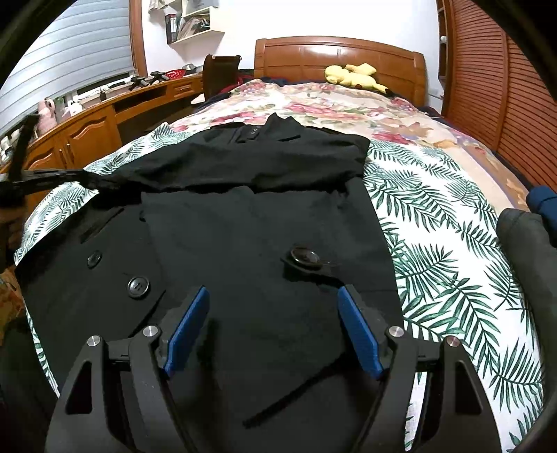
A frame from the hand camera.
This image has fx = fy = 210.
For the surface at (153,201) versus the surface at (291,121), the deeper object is the surface at (291,121).
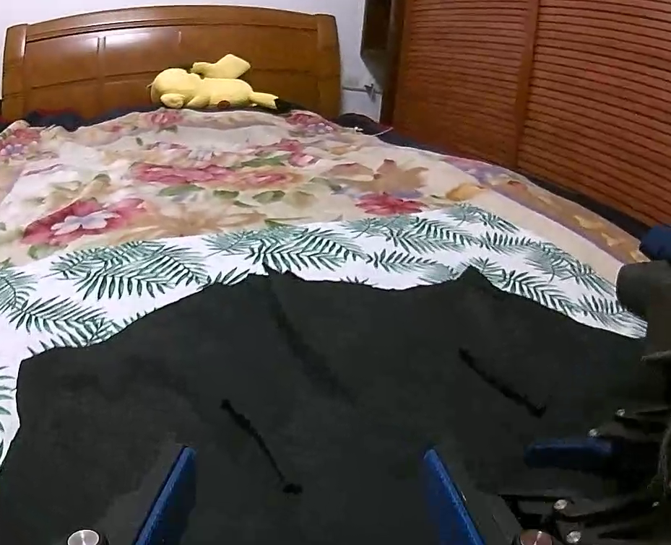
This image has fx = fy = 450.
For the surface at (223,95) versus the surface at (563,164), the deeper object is the surface at (223,95).
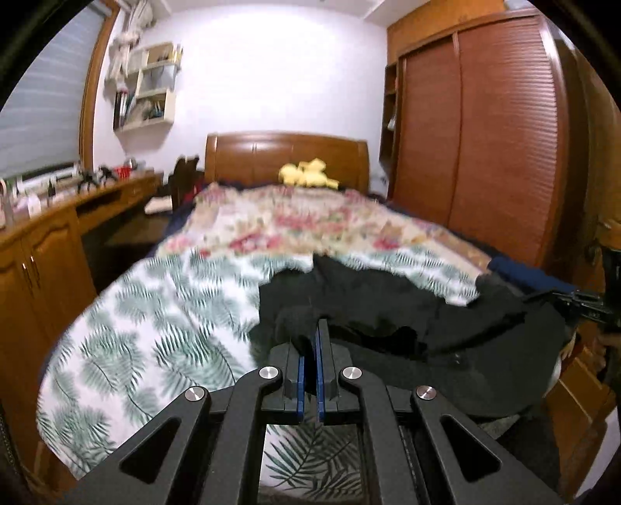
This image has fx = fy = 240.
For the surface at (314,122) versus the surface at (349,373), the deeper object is the surface at (314,122).
